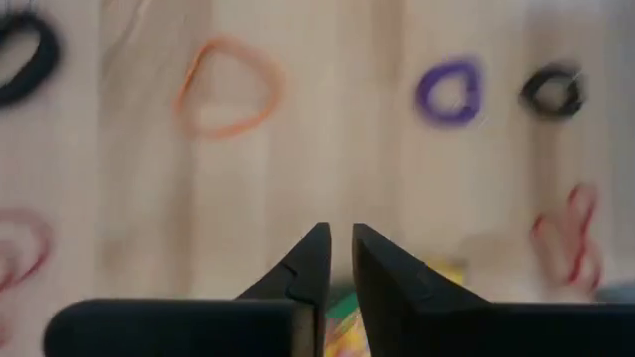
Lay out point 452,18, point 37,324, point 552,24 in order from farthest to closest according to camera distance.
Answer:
point 552,24 → point 452,18 → point 37,324

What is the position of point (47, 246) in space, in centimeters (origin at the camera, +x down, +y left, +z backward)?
(3.7, 14.6, -17.2)

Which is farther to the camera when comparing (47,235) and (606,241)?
(606,241)

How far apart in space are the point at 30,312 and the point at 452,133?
0.28 metres

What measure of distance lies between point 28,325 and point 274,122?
0.569 ft

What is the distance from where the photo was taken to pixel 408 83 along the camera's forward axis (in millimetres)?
227

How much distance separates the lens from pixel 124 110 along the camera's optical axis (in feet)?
0.60

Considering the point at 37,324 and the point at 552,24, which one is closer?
the point at 37,324

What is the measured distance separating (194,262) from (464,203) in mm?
189

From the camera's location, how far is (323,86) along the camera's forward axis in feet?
0.69

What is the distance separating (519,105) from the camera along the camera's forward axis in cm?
25.0

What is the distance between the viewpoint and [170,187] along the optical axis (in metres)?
0.19

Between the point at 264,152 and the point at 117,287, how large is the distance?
0.11 meters

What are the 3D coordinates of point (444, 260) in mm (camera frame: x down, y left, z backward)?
(59, -91, -231)

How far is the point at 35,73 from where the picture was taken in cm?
16.8

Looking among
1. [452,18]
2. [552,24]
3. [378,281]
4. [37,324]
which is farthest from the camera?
[552,24]

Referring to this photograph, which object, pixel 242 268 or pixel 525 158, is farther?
pixel 525 158

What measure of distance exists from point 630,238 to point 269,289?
0.35 metres

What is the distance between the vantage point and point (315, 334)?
0.06 m

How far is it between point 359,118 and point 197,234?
12.6 cm

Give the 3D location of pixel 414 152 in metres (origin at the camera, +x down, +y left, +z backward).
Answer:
(-0.018, -0.068, -0.227)

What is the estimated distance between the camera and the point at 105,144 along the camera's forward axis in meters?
0.18

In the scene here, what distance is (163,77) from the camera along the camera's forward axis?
18.8 centimetres
